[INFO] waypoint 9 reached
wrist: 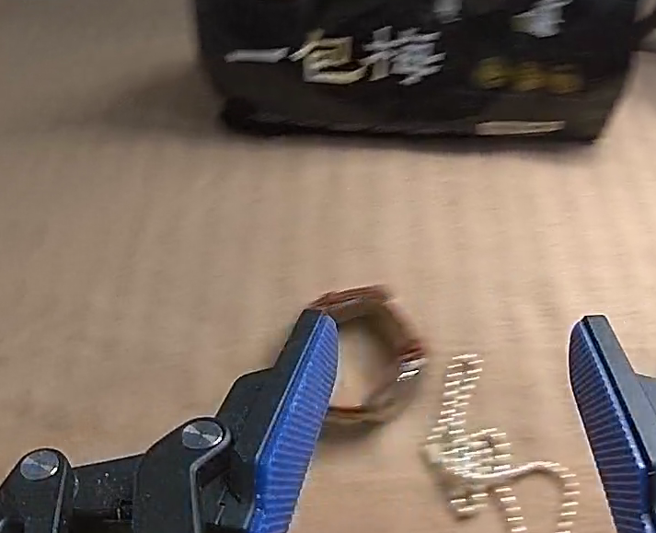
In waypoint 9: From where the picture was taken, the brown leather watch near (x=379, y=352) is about 0.254 metres away.
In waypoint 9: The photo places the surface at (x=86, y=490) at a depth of 0.079 metres.
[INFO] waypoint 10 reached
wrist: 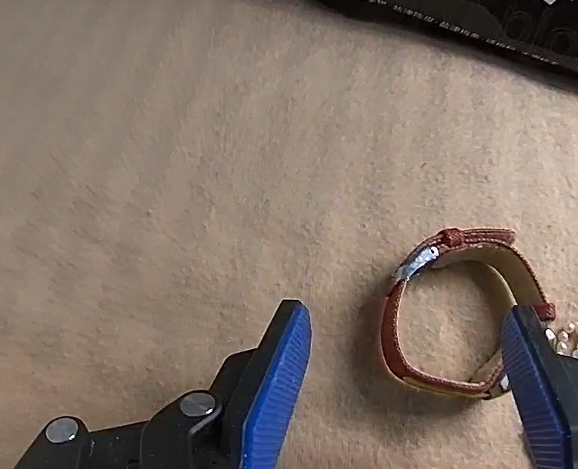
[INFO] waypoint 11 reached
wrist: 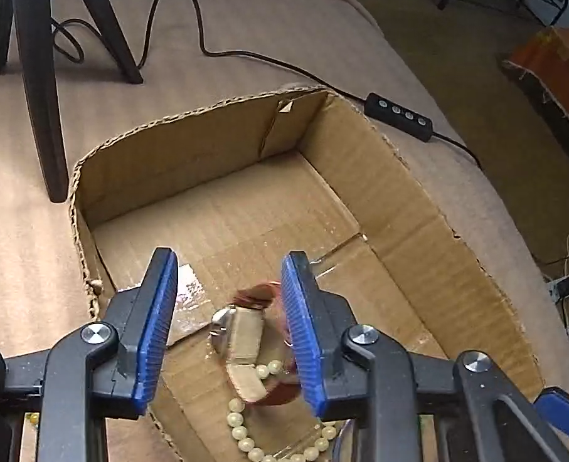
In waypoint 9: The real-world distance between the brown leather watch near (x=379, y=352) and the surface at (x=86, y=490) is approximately 0.186 metres.
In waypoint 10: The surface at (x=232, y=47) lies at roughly 0.199 metres from the camera.
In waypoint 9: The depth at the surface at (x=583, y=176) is 0.296 metres.
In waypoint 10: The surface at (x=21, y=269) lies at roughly 0.159 metres from the camera.
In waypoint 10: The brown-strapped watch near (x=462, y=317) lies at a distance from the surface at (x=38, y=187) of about 0.169 metres.
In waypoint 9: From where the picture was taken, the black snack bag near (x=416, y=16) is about 0.266 metres away.
